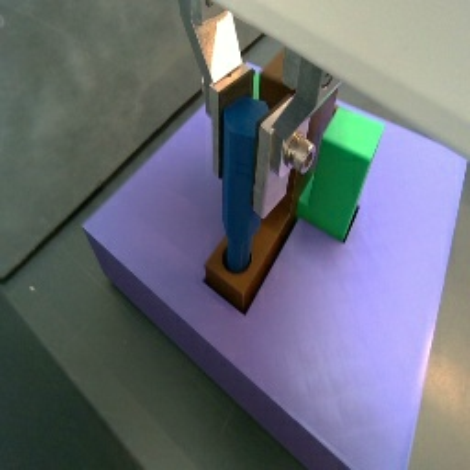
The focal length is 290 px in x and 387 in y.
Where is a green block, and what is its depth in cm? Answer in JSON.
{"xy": [331, 195], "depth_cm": 18.8}
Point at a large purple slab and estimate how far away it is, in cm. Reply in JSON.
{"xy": [331, 357], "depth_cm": 16.3}
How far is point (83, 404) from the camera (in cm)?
20.1
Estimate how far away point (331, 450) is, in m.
0.141
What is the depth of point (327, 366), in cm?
16.1
